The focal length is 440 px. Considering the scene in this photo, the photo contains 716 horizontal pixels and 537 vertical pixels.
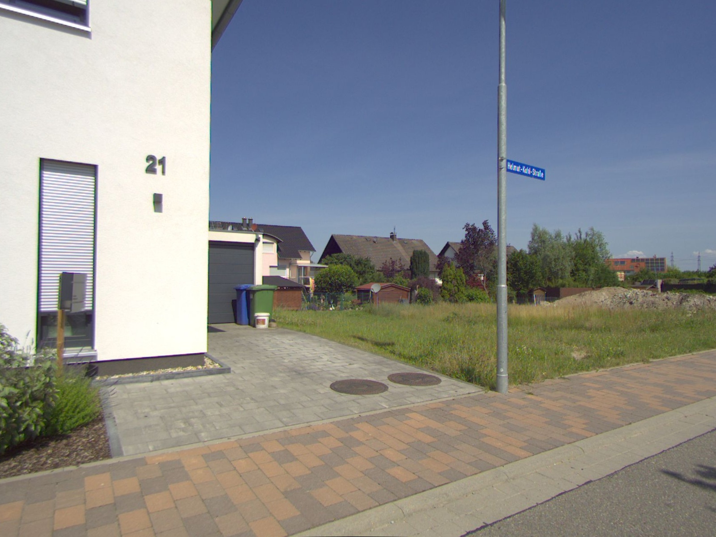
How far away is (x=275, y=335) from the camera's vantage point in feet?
29.9

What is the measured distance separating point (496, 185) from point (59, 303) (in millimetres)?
5132

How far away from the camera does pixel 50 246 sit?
211 inches

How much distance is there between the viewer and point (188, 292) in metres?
6.11

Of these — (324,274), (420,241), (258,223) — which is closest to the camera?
(324,274)

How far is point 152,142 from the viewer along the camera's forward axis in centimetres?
586

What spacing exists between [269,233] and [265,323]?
148ft

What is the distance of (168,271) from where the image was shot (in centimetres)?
597

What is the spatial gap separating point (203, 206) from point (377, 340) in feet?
14.8

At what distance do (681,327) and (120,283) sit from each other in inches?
527

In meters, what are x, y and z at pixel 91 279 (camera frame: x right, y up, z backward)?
(-3.36, -0.14, -5.54)

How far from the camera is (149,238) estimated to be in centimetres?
584

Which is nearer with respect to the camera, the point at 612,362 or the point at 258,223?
the point at 612,362

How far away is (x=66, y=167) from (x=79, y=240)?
0.87m

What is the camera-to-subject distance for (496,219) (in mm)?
5613

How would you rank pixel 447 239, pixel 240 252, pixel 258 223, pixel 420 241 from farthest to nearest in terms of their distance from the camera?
1. pixel 447 239
2. pixel 420 241
3. pixel 258 223
4. pixel 240 252

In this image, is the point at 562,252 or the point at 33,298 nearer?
the point at 33,298

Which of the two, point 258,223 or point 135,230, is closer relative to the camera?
point 135,230

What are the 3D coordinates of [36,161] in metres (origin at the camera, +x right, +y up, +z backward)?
(-3.86, 1.23, -5.30)

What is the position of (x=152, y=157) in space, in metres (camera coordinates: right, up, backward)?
(-2.74, 1.42, -5.87)

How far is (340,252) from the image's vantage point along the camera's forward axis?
58.9m

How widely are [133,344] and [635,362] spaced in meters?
7.81

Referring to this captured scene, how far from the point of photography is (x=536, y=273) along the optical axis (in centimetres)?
4987
